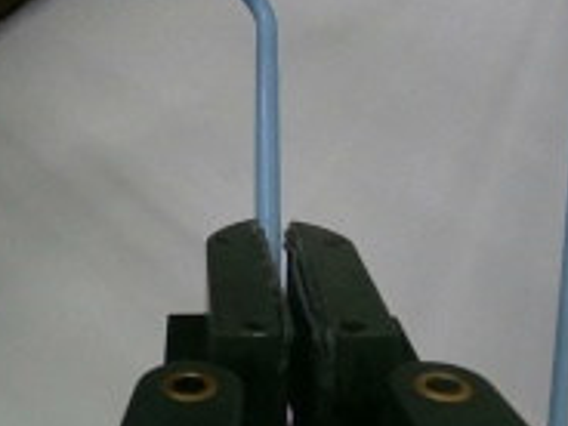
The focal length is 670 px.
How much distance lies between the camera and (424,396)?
0.06 metres

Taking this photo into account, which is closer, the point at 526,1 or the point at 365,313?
the point at 365,313

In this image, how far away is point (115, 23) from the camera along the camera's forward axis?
285 millimetres

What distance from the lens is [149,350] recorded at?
0.664 feet

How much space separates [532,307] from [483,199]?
38 mm

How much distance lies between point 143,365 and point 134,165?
7.8 centimetres

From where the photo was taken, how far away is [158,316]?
209mm

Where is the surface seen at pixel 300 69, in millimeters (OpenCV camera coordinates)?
(6, -54, 257)

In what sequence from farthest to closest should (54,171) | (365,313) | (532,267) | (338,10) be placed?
(338,10) > (54,171) > (532,267) > (365,313)

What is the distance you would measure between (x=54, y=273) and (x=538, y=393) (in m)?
0.15

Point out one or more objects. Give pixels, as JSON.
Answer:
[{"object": "hanger", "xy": [267, 100]}]

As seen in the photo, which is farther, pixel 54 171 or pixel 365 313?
pixel 54 171

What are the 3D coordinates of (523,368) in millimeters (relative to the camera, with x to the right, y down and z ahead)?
(64, 43, 188)

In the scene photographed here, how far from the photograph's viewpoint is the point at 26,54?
0.925 ft

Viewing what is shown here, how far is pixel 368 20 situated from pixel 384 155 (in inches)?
2.57

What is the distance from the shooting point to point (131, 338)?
0.675 ft

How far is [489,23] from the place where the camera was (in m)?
0.26

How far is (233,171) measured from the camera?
235mm
